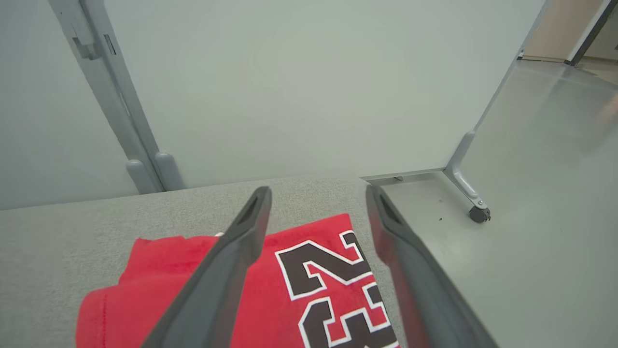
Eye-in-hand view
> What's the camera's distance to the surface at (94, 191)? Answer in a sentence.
In camera coordinates, the surface at (94, 191) has a depth of 56.0 centimetres.
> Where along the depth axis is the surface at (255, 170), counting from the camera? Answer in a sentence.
Seen from the camera, the surface at (255, 170) lies at a depth of 65.7 centimetres.
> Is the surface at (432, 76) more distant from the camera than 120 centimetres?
No
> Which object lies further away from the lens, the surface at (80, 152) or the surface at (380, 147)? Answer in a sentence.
Checking the surface at (80, 152) against the surface at (380, 147), the farther from the camera turns out to be the surface at (380, 147).
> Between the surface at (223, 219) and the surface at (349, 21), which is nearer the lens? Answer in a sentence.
Comparing the surface at (349, 21) with the surface at (223, 219), the nearer to the camera is the surface at (223, 219).
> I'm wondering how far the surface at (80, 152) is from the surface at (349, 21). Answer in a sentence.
The surface at (80, 152) lies at a distance from the surface at (349, 21) of about 63.8 centimetres.
